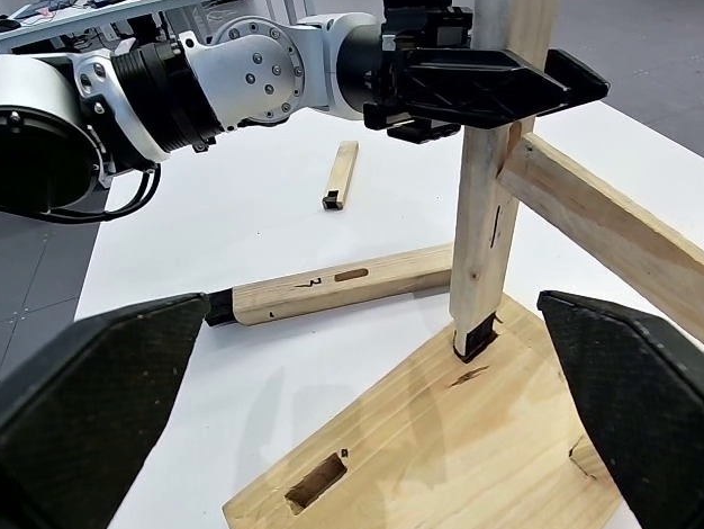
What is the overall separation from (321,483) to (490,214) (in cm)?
18.7

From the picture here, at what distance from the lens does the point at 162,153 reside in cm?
23.6

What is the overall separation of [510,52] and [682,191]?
357mm

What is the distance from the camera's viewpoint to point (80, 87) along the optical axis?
0.689 feet

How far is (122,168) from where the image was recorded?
23.6 cm

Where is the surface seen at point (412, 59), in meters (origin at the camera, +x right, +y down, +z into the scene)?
(0.028, -0.094, 0.161)

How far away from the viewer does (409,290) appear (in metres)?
0.308

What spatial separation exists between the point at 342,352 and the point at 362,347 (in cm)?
1.7

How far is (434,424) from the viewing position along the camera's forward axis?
0.679 feet

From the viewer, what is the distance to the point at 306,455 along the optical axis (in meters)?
0.211

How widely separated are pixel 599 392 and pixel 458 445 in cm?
15.1

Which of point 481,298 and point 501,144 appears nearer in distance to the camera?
point 501,144

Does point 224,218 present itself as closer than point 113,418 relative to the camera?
No

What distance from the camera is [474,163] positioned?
0.541ft

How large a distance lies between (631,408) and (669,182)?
16.88 inches

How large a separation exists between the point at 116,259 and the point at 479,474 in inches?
16.53

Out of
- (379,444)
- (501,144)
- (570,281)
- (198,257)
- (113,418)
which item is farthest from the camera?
(198,257)

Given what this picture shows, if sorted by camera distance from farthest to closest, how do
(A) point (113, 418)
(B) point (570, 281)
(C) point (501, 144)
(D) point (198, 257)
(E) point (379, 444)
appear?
(D) point (198, 257) > (B) point (570, 281) > (E) point (379, 444) > (C) point (501, 144) > (A) point (113, 418)

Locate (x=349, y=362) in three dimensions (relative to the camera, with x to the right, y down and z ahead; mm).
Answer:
(-2, 80, 272)

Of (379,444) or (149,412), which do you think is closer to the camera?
(149,412)

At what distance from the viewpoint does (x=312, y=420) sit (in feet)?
0.806

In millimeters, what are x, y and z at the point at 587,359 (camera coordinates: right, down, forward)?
(53, 21, 74)

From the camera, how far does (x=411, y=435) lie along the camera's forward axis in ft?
0.674
